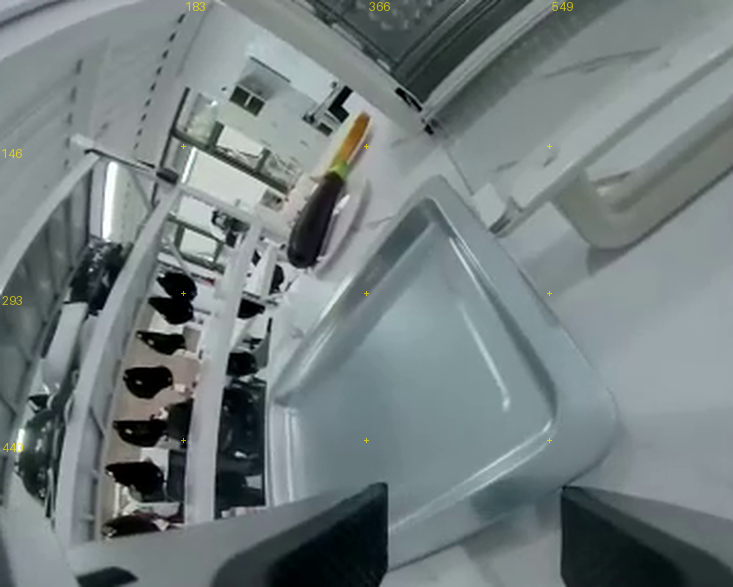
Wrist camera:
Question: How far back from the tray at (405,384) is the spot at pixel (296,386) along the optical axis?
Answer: approx. 5.6 inches

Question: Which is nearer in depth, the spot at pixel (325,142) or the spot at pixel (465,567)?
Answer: the spot at pixel (465,567)

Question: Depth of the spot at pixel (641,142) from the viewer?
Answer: approx. 4.4 inches

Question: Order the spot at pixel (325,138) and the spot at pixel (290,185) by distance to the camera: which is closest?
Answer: the spot at pixel (325,138)

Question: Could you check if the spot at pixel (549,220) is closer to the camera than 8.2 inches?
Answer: yes

